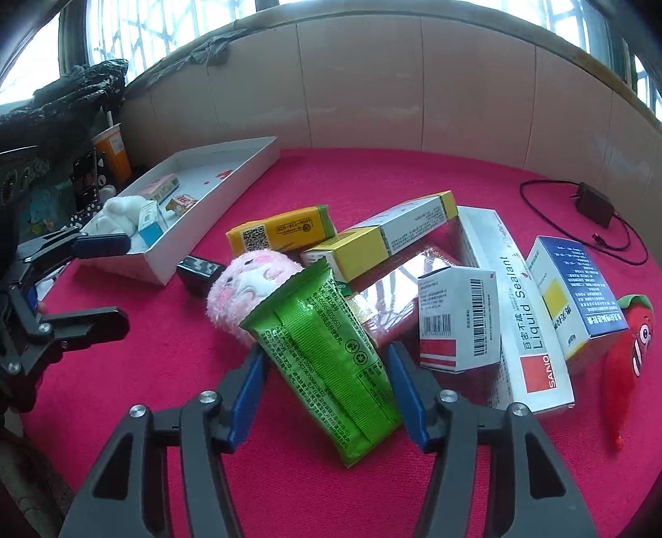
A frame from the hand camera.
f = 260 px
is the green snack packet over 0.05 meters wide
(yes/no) No
